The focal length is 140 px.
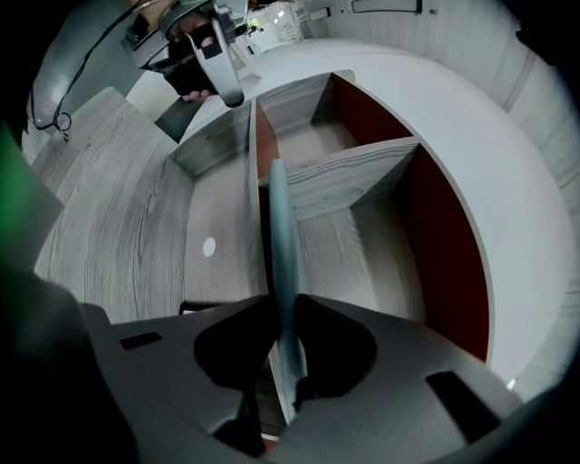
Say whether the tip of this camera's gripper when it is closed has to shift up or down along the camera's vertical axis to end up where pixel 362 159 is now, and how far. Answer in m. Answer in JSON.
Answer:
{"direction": "up", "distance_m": 0.133}

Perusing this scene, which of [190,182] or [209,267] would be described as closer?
[209,267]

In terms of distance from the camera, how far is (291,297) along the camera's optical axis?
9.5 centimetres

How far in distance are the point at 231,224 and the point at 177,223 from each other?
0.665 feet

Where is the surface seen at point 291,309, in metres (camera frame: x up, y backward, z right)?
(-0.060, -0.093, 0.000)

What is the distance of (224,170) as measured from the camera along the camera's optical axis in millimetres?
399

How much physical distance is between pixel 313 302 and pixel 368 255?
6.88 inches

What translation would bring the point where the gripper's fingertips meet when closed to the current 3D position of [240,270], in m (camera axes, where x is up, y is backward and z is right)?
(-0.034, -0.168, -0.101)

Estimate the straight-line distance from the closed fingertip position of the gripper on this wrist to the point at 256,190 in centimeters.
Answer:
11.2

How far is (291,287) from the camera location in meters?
0.097

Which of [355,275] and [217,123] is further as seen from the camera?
[217,123]

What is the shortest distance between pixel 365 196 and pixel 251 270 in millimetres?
258

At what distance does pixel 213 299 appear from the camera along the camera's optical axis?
0.273m

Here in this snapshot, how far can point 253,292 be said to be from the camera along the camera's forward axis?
251 mm

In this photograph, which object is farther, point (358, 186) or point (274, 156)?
point (274, 156)

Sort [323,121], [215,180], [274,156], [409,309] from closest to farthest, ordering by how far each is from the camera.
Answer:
[409,309] < [274,156] < [323,121] < [215,180]

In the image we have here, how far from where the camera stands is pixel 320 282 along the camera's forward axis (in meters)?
0.226

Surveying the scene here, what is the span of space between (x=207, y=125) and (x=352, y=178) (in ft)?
1.368

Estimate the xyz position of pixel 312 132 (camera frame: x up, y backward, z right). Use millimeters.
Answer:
(272, -336, 58)

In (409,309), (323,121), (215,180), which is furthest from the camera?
(215,180)

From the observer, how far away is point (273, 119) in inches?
12.91

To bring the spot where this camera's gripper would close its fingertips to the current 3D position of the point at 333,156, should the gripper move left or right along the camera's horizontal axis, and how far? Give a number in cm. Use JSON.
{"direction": "right", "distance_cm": 5.3}

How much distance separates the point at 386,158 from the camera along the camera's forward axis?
135 mm

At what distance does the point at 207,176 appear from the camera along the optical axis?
1.396 ft

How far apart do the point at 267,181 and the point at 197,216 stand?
0.347m

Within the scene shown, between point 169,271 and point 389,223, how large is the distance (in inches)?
20.67

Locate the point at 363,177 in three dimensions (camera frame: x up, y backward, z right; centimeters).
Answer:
(7.1, -16.6, 9.8)
